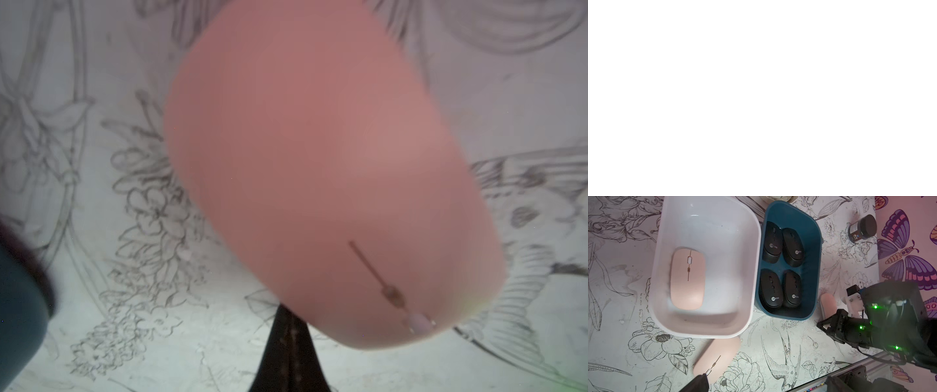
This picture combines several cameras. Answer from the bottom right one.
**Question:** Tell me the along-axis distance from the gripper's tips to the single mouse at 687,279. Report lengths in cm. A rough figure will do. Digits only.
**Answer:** 19

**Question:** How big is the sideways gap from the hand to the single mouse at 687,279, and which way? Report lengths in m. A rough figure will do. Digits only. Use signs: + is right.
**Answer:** -0.15

